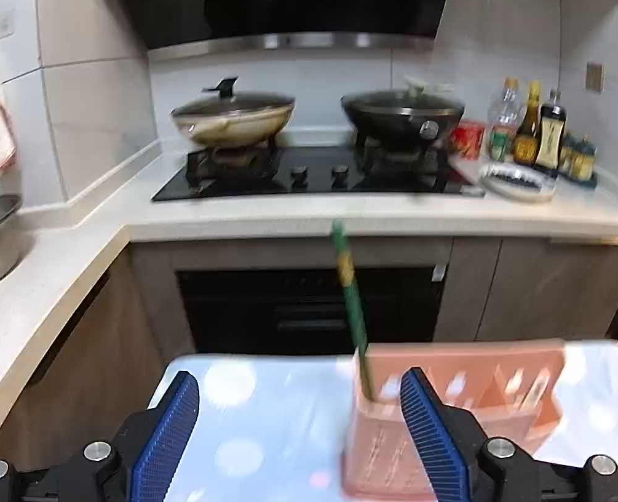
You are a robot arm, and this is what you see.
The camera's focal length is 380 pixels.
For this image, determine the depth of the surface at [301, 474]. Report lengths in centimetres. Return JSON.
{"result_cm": 32.2}
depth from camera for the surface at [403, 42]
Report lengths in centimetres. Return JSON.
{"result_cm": 102.0}
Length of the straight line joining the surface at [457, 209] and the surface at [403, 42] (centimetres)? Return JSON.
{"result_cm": 62.2}
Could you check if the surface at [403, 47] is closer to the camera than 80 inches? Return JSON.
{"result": true}
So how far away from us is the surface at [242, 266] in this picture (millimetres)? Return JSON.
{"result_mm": 780}
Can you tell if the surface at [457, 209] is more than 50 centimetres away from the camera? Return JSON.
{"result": true}
